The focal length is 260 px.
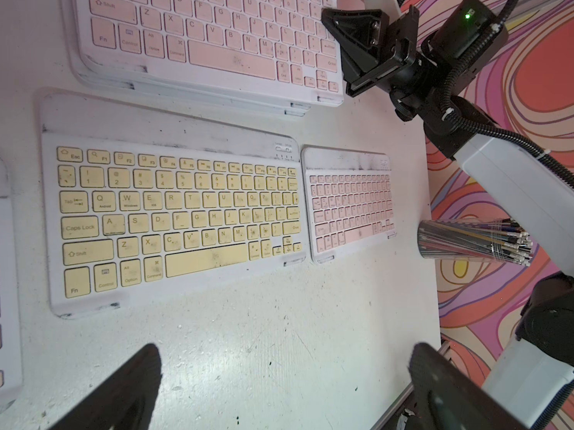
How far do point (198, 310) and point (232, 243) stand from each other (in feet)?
0.220

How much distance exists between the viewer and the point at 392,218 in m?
0.502

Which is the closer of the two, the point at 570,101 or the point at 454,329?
the point at 570,101

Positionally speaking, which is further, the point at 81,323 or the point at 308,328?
the point at 308,328

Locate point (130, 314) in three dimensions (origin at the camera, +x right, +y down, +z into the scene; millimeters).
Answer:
(-125, 75, 205)

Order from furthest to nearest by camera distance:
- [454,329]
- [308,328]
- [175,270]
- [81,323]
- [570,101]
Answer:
[454,329] → [570,101] → [308,328] → [175,270] → [81,323]

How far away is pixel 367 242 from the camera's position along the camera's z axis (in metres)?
0.440

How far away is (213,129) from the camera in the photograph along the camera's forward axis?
25.8 centimetres

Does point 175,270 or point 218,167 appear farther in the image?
point 218,167

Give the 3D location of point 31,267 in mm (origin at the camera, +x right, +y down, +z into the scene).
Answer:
(-169, 32, 169)

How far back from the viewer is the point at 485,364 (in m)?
0.628

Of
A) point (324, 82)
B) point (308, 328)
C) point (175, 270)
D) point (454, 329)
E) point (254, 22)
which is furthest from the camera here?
point (454, 329)

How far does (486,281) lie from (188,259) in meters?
0.694

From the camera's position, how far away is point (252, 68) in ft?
0.846

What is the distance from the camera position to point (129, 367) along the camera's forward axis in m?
0.079

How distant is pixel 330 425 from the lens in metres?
0.355

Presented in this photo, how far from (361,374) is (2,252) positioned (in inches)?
17.42

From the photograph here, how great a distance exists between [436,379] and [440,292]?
2.404 ft

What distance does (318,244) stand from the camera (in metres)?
0.351

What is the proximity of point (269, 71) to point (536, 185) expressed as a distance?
1.055 feet

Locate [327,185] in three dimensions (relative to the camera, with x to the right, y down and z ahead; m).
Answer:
(0.058, -0.039, 0.373)

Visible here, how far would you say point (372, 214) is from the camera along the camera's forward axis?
0.452 meters

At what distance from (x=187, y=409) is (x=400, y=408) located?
1.376ft
